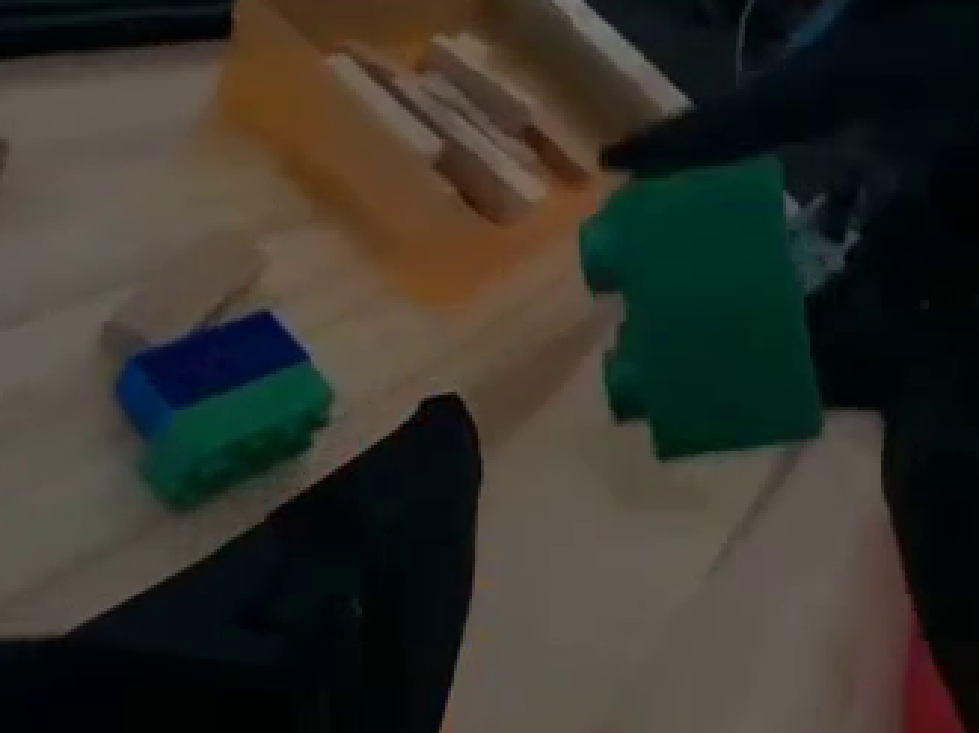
Could you tell me the width of the green brick at x=686, y=241?
0.020 m
Which is closer to the camera if you compare the tan wooden block at x=218, y=268 and the green brick at x=686, y=241?
The green brick
The length of the green brick at x=686, y=241 is what?
0.032 m
